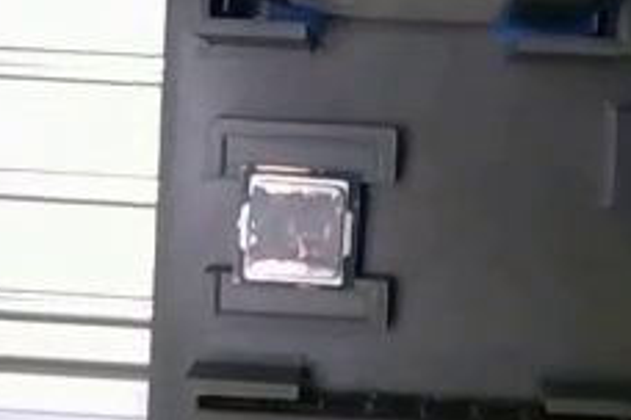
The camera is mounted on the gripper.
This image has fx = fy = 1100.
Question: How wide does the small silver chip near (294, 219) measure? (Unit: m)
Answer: 0.035 m

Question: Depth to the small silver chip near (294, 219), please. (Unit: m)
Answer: 0.334 m

